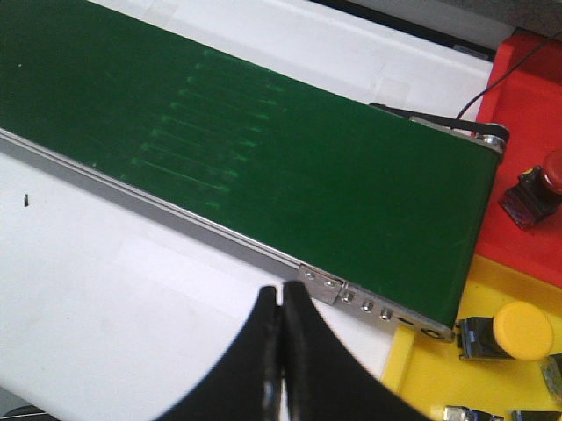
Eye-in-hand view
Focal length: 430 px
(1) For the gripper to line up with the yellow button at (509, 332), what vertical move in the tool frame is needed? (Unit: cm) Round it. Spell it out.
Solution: down: eleven centimetres
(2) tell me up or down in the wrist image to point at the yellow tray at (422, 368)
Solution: down
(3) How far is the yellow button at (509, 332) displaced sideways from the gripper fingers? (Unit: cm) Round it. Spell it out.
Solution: right: fifteen centimetres
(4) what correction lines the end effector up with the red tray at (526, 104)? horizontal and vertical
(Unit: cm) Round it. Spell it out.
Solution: right: twenty-five centimetres; up: one centimetre
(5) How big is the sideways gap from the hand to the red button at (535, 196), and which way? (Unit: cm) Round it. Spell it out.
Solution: right: twenty-one centimetres
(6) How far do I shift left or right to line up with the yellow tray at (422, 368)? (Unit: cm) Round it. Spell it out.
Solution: right: eleven centimetres
